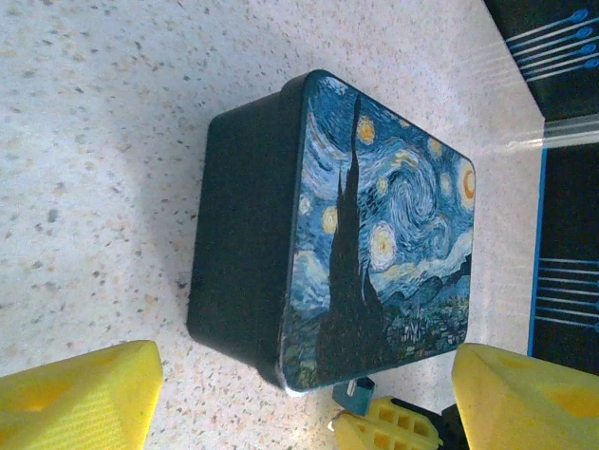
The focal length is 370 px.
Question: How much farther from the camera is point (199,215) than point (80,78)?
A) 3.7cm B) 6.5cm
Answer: A

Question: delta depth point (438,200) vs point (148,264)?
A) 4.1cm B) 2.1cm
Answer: A

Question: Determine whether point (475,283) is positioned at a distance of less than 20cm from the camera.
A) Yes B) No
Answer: B

